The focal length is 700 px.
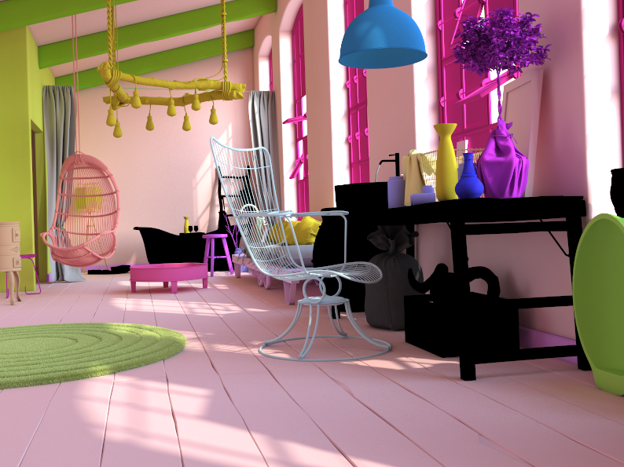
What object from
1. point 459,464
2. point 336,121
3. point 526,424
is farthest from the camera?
point 336,121

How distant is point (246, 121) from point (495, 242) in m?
8.56

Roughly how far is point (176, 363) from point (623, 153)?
2490mm

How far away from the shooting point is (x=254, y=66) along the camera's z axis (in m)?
12.2

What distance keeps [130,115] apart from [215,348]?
845 centimetres

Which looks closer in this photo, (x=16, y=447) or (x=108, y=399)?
(x=16, y=447)

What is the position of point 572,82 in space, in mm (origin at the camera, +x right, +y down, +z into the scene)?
(1265, -738, 3427)

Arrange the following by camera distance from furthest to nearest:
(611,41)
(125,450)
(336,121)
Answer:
(336,121) > (611,41) > (125,450)

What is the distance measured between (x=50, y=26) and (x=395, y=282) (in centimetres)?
629

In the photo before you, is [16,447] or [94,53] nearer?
[16,447]

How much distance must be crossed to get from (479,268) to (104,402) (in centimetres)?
221

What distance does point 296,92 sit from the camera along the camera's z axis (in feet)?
33.0

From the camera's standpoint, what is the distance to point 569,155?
3.48 meters

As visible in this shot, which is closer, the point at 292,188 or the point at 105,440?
the point at 105,440

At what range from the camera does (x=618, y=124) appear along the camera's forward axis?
134 inches

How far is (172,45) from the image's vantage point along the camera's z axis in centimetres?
1151

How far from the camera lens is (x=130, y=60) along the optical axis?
11.6 m

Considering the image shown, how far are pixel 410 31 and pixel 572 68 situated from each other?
958 millimetres

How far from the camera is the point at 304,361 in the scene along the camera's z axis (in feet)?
12.1

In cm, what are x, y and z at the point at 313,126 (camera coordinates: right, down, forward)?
(1, -128, 832)

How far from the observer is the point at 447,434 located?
2.40 metres

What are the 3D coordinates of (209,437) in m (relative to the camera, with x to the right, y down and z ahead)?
(-0.35, 0.71, 2.41)

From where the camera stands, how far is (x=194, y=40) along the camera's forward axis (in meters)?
11.6
